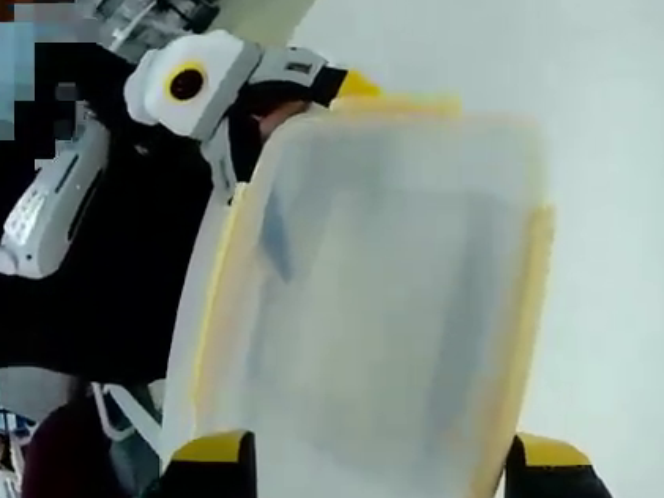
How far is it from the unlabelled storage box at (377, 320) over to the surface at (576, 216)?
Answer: 135 millimetres.
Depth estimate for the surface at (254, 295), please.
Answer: 247 millimetres.
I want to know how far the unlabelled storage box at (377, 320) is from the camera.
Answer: 193 millimetres.
